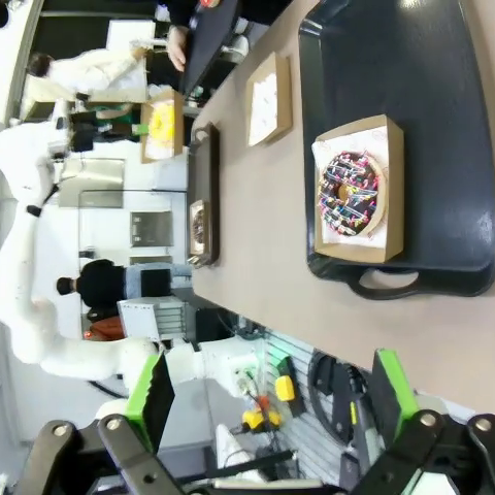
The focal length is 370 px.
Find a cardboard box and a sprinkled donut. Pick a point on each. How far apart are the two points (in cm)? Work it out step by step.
Cardboard box: at (344, 252), depth ~ 40.7 cm
Sprinkled donut: at (349, 185), depth ~ 38.7 cm
Difference across the image ~ 7.1 cm
Depth difference = 40.7 - 38.7 = 2.0 cm
Total distance = sqrt(difference across the image**2 + depth difference**2) = sqrt(7.1**2 + 2.0**2) = 7.4 cm
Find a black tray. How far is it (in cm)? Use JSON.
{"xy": [397, 59], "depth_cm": 35.3}
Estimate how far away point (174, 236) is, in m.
4.565
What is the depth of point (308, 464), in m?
0.838
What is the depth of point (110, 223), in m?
4.242
